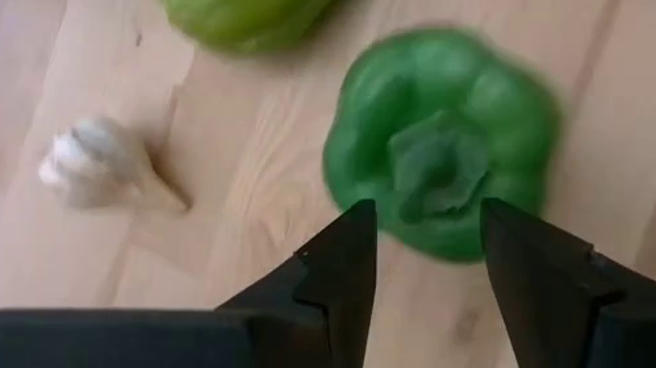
1. If this photo were rotated 90 degrees clockwise, would the garlic at x=97, y=163 end up below or above the green pepper at x=438, y=141?
above
2. If the garlic at x=97, y=163 had been mistakenly moved to exactly where the green pepper at x=438, y=141 is, which way would it need to go back in the image, left or right?
left
